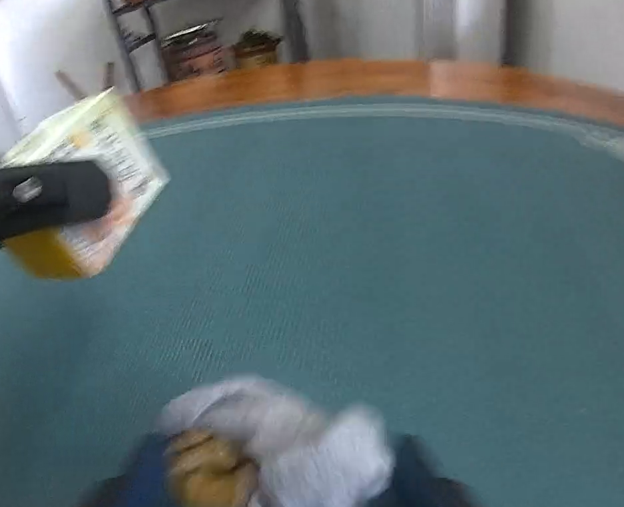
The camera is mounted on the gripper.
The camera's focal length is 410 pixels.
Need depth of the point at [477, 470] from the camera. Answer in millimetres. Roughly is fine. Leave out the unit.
124

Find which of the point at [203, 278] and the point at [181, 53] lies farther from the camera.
point at [181, 53]

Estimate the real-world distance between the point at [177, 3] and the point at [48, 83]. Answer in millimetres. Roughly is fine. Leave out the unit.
719

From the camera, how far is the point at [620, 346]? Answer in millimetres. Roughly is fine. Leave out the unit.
156

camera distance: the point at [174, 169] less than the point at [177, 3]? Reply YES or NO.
YES

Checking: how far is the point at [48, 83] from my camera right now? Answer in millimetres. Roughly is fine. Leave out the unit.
1472

